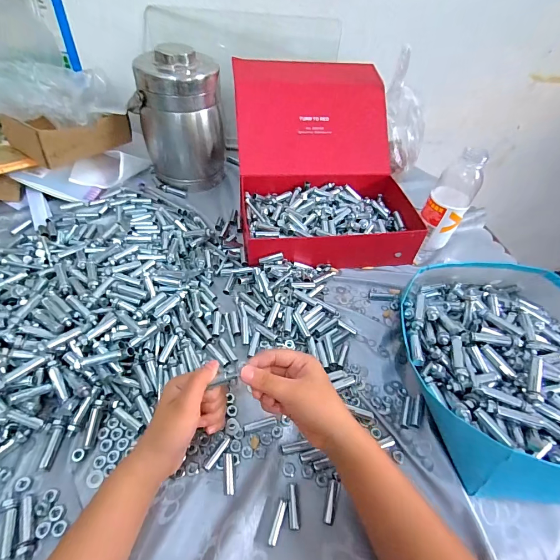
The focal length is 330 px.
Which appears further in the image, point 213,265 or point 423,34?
point 423,34

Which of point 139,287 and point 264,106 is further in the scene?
point 264,106

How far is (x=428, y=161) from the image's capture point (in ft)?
3.238

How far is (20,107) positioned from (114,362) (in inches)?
18.15

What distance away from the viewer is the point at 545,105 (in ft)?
3.118

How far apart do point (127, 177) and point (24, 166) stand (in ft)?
0.560

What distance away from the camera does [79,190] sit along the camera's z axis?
2.055 feet

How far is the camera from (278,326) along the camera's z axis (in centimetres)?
47.4

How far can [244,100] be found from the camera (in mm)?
607

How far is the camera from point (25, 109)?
0.534 m

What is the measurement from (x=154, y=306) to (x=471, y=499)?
1.464 ft

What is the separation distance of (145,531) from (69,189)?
0.587m

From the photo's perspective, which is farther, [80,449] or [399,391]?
[399,391]

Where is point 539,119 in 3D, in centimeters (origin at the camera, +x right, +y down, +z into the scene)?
(76.9, -47.4, 98.4)

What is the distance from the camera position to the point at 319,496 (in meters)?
0.346

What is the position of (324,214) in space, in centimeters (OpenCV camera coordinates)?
(7.9, -11.5, 57.9)

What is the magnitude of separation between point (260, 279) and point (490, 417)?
32.8 centimetres

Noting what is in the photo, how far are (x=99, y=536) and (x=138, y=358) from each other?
0.615 feet

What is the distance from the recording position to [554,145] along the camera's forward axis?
1.058 meters

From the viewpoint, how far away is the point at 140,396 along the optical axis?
38.4 centimetres

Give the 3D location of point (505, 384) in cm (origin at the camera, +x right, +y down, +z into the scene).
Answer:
(25.8, 12.0, 37.6)

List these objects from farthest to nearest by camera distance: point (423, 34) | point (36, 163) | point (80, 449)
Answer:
point (423, 34), point (36, 163), point (80, 449)

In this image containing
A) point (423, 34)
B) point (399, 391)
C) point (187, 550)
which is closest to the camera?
point (187, 550)
